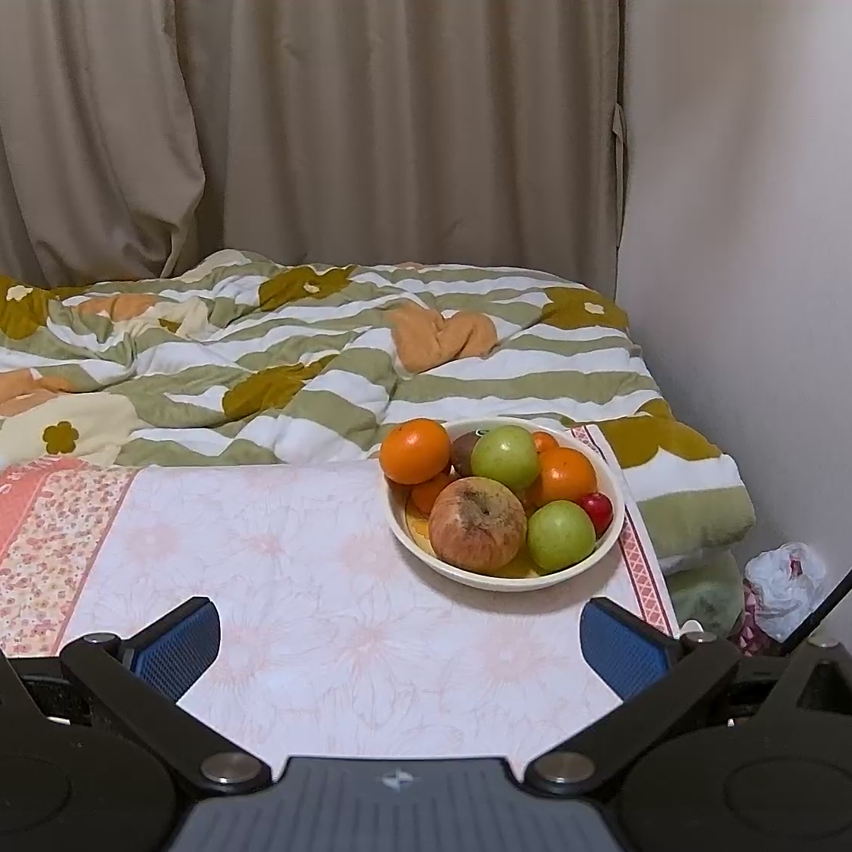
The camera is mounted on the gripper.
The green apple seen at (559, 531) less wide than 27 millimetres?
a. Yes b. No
b. No
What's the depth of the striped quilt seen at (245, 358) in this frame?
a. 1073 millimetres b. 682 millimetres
a. 1073 millimetres
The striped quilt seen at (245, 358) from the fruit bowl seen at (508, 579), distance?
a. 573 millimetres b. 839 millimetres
b. 839 millimetres
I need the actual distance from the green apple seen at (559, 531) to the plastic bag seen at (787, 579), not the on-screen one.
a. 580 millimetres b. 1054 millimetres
a. 580 millimetres
